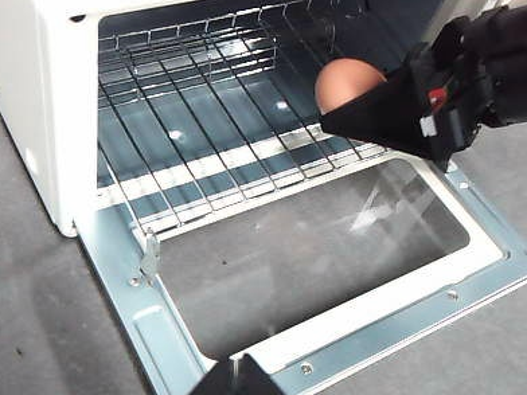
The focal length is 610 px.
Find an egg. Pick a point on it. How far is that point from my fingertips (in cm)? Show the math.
Where the fingertips would meet: pixel (242, 370), depth ≈ 12.3 cm
Egg: pixel (344, 78), depth ≈ 42.0 cm
Ahead = object depth - fingertip depth = 42.0 - 12.3 = 29.7 cm
Right of the fingertips ≈ 7.3 cm
Down from the fingertips ≈ -13.0 cm
Distance = √(ahead² + right² + down²) = √(29.7² + 7.3² + (-13.0)²) = 33.2 cm
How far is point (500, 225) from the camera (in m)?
0.458
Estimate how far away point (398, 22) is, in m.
0.494
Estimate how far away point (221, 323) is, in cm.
41.1
